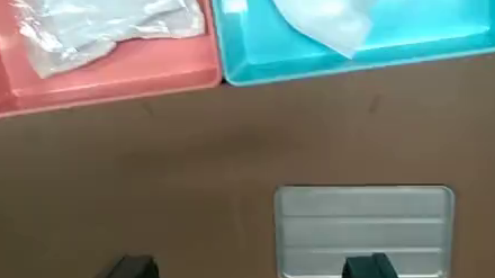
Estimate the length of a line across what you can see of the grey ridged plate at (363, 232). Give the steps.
Real size ≈ 24.1 cm
Edges: (275, 235), (452, 235)
Apparent size = 452 - 275 = 177 px
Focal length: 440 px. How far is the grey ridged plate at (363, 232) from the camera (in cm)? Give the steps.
Depth = focal length * real size / apparent size = 440 * 24.1 / 177 = 59.9 cm
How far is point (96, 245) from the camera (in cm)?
62.6
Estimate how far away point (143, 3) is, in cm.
51.1
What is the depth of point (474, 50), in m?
0.46
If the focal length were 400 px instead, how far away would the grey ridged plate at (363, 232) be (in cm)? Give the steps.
Depth = focal length * real size / apparent size = 400 * 24.1 / 177 = 54.5 cm
